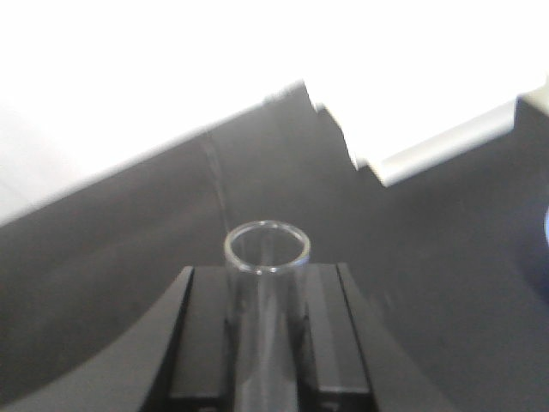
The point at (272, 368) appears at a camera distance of 9 cm.
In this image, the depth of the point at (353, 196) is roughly 43 cm.
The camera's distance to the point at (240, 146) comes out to 58 cm.
